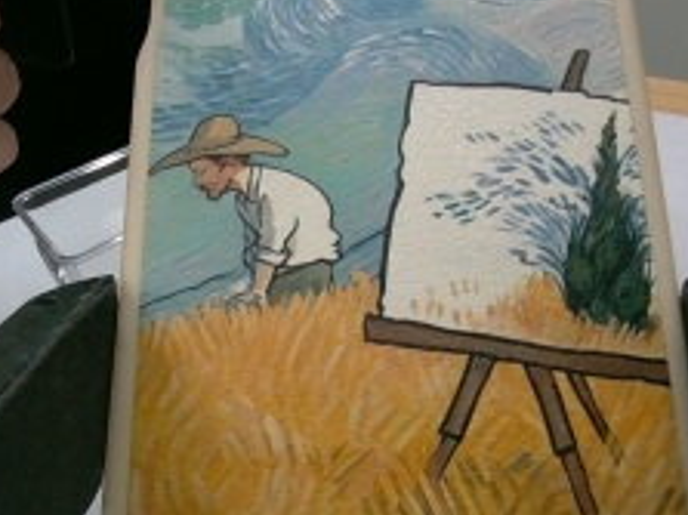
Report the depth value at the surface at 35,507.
Depth: 6.8 cm.
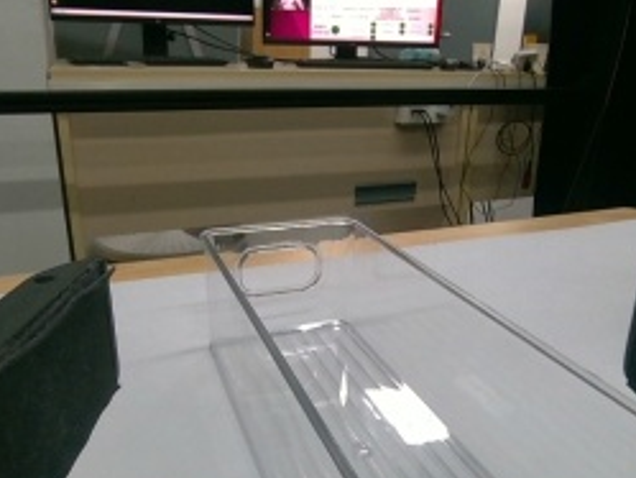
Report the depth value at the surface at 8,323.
Depth: 7.1 cm.
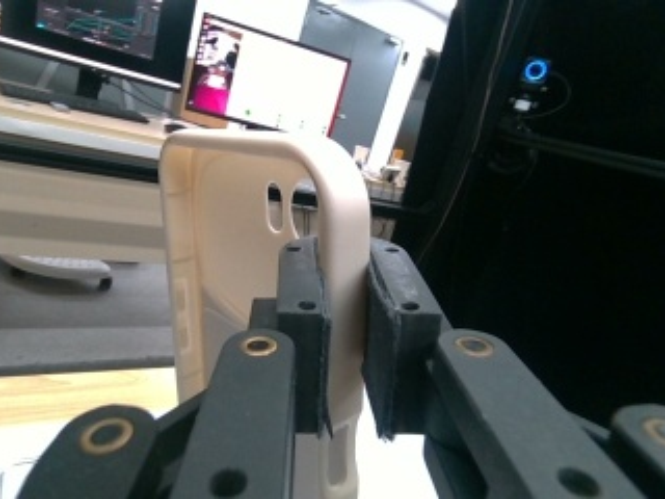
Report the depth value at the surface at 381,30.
Depth: 387.2 cm.
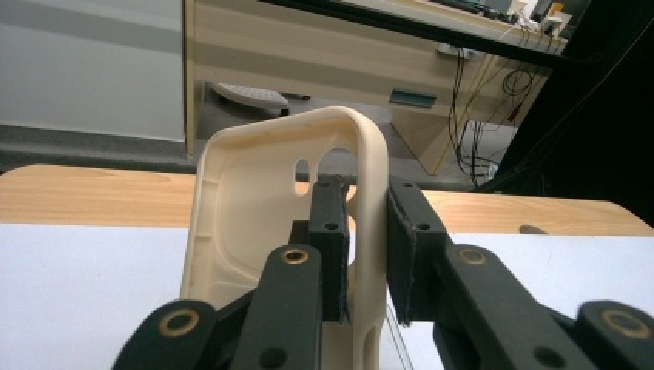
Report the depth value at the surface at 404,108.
Depth: 147.7 cm.
